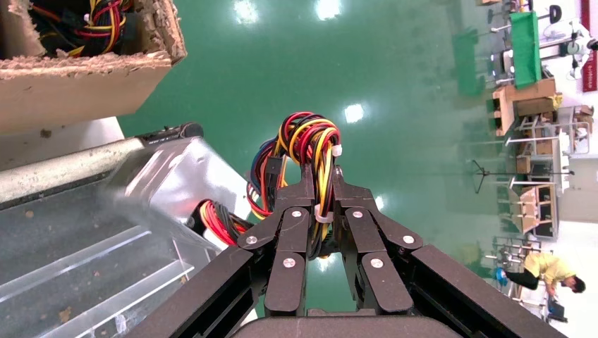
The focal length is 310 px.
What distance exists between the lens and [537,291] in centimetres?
328.8

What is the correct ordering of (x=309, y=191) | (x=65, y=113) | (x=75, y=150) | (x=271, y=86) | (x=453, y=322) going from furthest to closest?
(x=271, y=86) > (x=75, y=150) > (x=65, y=113) > (x=309, y=191) > (x=453, y=322)

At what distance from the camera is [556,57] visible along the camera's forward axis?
357.9 centimetres

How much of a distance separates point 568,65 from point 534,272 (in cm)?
242.9

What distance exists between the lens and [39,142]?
1.349 feet

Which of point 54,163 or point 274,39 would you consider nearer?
point 54,163

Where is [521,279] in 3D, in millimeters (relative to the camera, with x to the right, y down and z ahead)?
(2390, 1167, 3301)

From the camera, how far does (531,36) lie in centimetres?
339.9

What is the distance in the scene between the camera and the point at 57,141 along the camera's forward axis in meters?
0.424

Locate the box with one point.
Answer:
[173,177]

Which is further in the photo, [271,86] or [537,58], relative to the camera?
[537,58]

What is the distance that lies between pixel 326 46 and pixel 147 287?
5.634 feet

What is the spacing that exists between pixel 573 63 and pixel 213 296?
485.9 cm

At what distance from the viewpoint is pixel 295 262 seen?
0.088m

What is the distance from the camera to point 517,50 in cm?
351.0

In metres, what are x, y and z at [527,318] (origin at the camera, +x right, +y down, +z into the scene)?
(0.052, 0.033, 0.069)

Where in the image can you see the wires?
(311, 151)

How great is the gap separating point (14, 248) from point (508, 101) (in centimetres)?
452.3

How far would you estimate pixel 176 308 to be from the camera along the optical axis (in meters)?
0.074
